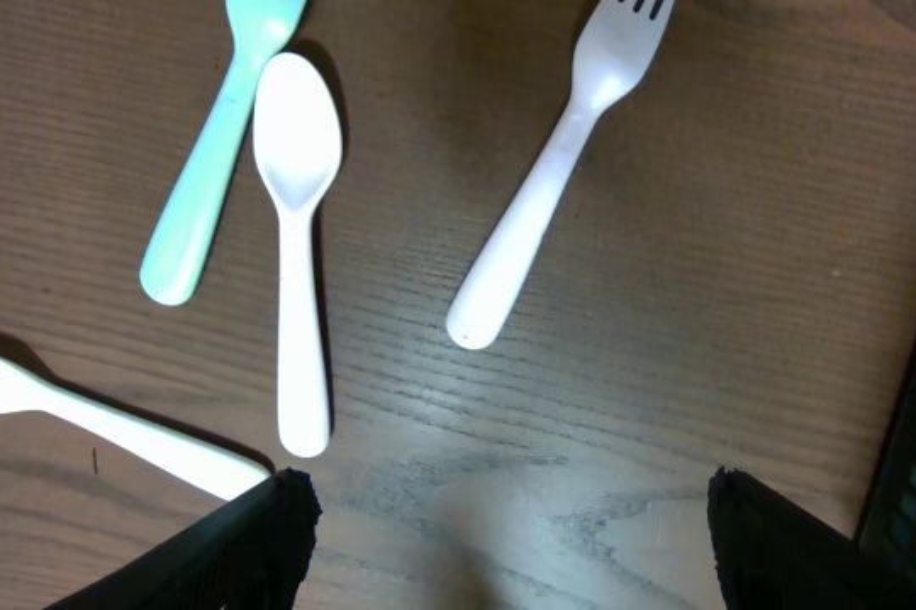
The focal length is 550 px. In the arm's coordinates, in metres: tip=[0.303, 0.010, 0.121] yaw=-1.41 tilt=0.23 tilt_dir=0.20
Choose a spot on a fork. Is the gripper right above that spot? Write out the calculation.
Fork: pixel (625, 27)
Where the gripper would land: (507, 317)
Error right in the image ~ 0.039 m
Error up in the image ~ 0.105 m
Image right, in the arm's axes = (cos(yaw), sin(yaw)) = (cos(-1.41), sin(-1.41)) = (0.160, -0.987)
Image up, in the arm's axes = (-sin(yaw), cos(yaw)) = (0.987, 0.160)
Move = error right * image right + error up * image up = 0.039 * (0.160, -0.987) + 0.105 * (0.987, 0.160) = (0.110, -0.022) m
Goal = tip + move = (0.303, 0.010) + (0.110, -0.022) = (0.413, -0.012) m
Length of the move = sqrt(0.110**2 + (-0.022)**2) = 0.112 m
Lined up (within 0.02 m)? 0.112 >= 0.02, so no
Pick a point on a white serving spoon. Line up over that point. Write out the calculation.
White serving spoon: pixel (296, 124)
Where the gripper would land: (507, 317)
Error right in the image ~ -0.077 m
Error up in the image ~ 0.072 m
Image right, in the arm's axes = (cos(yaw), sin(yaw)) = (cos(-1.41), sin(-1.41)) = (0.160, -0.987)
Image up, in the arm's axes = (-sin(yaw), cos(yaw)) = (0.987, 0.160)
Move = error right * image right + error up * image up = -0.077 * (0.160, -0.987) + 0.072 * (0.987, 0.160) = (0.059, 0.088) m
Goal = tip + move = (0.303, 0.010) + (0.059, 0.088) = (0.362, 0.098) m
Length of the move = sqrt(0.059**2 + 0.088**2) = 0.106 m
Lined up already (within 0.02 m)? 0.106 >= 0.02, so no
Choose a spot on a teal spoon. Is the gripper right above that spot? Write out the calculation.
Teal spoon: pixel (194, 221)
Where the gripper would land: (507, 317)
Error right in the image ~ -0.122 m
Error up in the image ~ 0.037 m
Image right, in the arm's axes = (cos(yaw), sin(yaw)) = (cos(-1.41), sin(-1.41)) = (0.160, -0.987)
Image up, in the arm's axes = (-sin(yaw), cos(yaw)) = (0.987, 0.160)
Move = error right * image right + error up * image up = -0.122 * (0.160, -0.987) + 0.037 * (0.987, 0.160) = (0.017, 0.126) m
Goal = tip + move = (0.303, 0.010) + (0.017, 0.126) = (0.320, 0.136) m
Length of the move = sqrt(0.017**2 + 0.126**2) = 0.127 m
Lined up (within 0.02 m)? 0.127 >= 0.02, so no
